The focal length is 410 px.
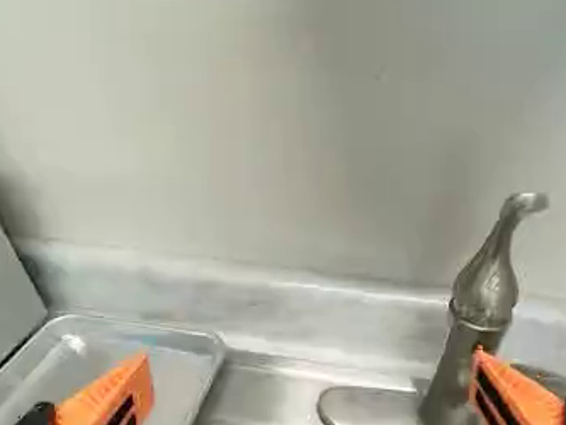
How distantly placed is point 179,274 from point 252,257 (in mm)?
90

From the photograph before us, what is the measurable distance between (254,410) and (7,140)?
39.9 cm

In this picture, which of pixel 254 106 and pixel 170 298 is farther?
pixel 170 298

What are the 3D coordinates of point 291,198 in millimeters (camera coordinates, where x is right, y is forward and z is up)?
(9, 424, 13)

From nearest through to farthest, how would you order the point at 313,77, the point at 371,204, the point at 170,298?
1. the point at 313,77
2. the point at 371,204
3. the point at 170,298

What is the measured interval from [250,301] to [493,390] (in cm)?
35.0

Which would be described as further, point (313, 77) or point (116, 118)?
point (116, 118)

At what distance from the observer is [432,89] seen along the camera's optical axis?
342mm

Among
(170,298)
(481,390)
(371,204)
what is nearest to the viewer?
(481,390)

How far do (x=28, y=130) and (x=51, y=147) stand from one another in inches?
1.08

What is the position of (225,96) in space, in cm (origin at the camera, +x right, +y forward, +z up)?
(-5.1, 39.0, 10.3)

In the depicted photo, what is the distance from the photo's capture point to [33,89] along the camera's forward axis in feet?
1.432

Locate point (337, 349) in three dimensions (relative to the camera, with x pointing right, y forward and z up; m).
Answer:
(0.066, 0.468, -0.166)

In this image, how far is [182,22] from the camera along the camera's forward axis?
369mm

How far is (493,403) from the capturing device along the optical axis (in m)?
0.145

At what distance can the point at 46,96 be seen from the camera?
0.437 m

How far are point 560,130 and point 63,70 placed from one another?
0.446 m

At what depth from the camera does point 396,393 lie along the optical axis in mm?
406

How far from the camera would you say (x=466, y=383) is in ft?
1.010

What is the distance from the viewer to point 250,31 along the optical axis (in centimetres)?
35.8

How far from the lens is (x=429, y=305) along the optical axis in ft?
1.373

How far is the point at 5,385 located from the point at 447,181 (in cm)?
51.2
